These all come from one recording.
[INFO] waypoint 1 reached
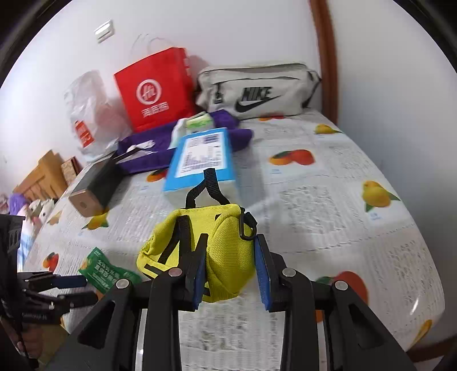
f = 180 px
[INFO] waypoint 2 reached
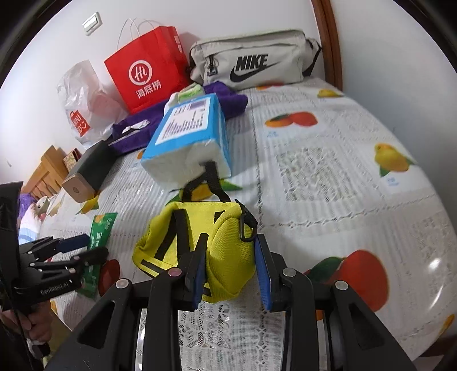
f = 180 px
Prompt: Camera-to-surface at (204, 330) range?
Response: 0.098 m from the camera.

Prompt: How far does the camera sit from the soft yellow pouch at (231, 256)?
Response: I'd say 0.106 m.

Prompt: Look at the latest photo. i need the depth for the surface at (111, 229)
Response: 0.191 m.

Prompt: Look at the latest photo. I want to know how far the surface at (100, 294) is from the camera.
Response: Maybe 0.129 m.

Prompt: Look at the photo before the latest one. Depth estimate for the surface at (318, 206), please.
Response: 0.211 m from the camera.

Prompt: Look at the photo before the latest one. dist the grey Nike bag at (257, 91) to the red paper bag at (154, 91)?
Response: Best guess: 0.311 m.

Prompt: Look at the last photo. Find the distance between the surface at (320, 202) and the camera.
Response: The depth is 0.145 m.

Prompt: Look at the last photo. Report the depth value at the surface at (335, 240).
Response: The camera is 0.119 m from the surface at (335, 240).

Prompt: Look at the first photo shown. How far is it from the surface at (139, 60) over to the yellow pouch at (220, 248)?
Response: About 0.581 m apart.

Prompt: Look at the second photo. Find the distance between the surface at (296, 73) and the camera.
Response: I'd estimate 0.381 m.

